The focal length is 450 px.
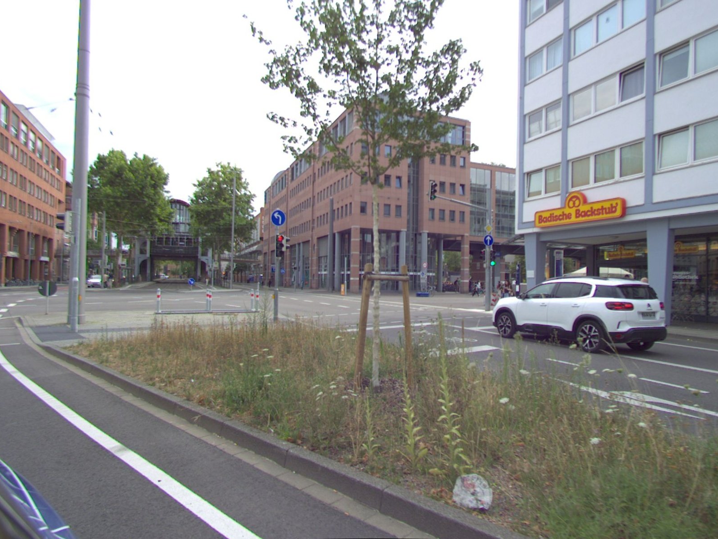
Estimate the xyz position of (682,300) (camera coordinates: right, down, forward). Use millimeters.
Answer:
(6411, 594, 8600)

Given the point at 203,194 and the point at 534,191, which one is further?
the point at 203,194

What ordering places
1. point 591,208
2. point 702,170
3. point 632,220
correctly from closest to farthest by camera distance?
1. point 702,170
2. point 632,220
3. point 591,208

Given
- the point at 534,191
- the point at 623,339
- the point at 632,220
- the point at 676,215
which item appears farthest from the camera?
the point at 534,191

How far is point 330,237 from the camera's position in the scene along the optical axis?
48892 mm

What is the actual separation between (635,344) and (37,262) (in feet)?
270

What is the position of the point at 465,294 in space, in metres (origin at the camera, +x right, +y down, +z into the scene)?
(12.62, 2.84, 52.29)

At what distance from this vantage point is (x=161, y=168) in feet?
174

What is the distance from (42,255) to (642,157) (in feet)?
271

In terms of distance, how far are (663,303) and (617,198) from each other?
9.45 m

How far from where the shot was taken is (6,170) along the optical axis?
186 ft

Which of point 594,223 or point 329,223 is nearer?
point 594,223

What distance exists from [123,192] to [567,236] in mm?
46783

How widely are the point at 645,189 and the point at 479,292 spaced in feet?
100

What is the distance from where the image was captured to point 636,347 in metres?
8.68

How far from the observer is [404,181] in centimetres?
4945

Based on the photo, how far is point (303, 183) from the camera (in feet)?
224

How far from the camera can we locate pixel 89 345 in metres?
8.16

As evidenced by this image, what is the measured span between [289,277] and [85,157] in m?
60.8

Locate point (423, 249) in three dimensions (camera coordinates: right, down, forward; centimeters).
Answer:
(733, -225, 5037)

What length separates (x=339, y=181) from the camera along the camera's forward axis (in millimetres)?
52448

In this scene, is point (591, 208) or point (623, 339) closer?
point (623, 339)

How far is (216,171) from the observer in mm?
65918
